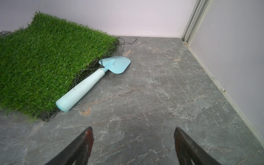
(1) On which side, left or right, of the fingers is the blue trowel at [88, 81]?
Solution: Left.
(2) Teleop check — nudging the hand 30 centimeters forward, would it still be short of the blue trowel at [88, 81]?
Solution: No.
